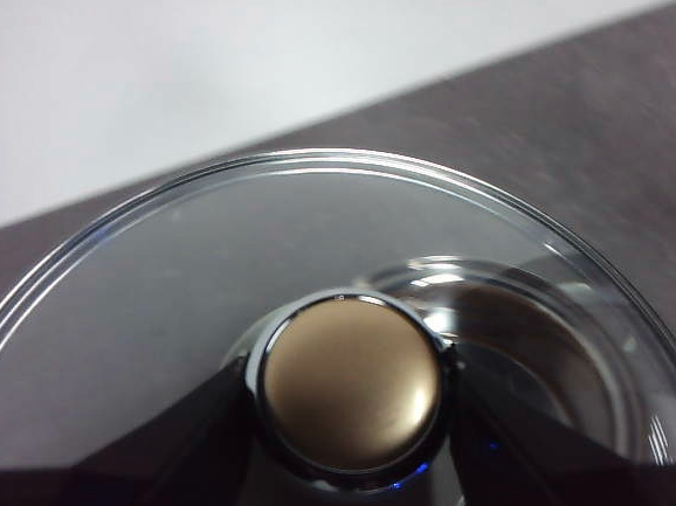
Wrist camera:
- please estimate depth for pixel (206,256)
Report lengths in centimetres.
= 18.9
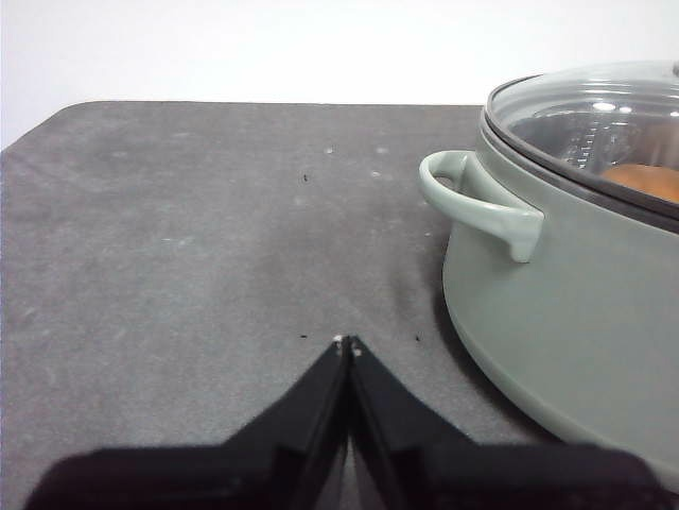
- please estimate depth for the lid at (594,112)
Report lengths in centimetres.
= 31.3
